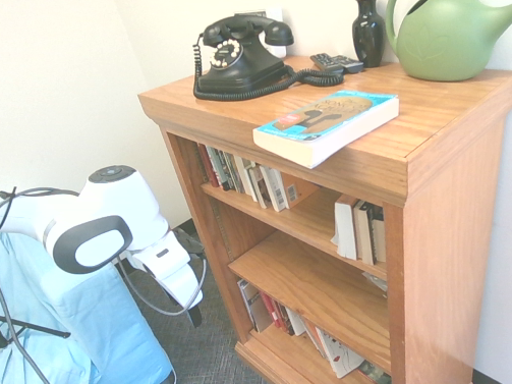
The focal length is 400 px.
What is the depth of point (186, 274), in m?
0.676
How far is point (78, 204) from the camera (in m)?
0.597
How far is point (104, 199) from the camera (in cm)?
59.9
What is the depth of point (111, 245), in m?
0.604
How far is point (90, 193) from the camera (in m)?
0.599
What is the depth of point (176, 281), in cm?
66.6
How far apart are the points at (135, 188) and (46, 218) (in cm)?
14.4
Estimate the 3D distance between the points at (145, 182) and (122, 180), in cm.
4.0
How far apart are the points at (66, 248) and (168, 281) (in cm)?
16.2
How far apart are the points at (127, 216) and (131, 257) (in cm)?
9.0
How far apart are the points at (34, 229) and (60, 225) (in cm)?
9.4
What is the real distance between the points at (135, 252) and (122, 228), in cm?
7.0
